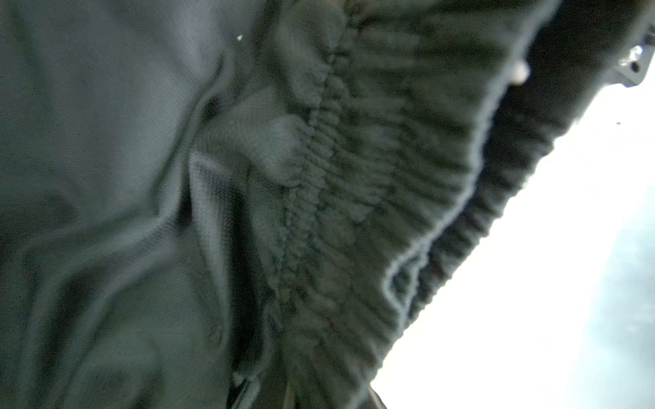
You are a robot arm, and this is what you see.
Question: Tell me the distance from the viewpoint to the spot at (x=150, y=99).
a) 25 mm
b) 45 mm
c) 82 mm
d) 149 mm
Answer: c

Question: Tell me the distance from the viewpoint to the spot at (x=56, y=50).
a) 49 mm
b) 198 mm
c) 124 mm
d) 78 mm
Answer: d

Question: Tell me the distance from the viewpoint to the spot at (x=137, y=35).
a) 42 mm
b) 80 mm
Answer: b

